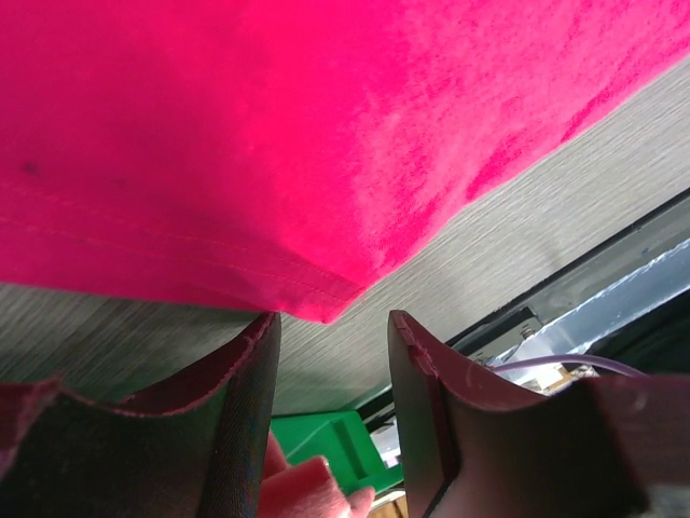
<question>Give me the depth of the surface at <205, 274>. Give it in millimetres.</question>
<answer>Estimated at 110 millimetres.</answer>
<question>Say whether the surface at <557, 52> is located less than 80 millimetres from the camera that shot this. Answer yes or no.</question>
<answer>no</answer>
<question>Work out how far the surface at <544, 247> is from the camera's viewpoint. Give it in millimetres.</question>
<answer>Around 222 millimetres.</answer>
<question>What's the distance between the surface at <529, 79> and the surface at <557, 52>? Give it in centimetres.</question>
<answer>It's about 0.8 centimetres.</answer>
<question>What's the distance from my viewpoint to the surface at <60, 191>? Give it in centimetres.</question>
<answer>The surface at <60, 191> sits about 7.4 centimetres away.</answer>
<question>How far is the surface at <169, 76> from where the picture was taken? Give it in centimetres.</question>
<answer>6.6 centimetres or so.</answer>
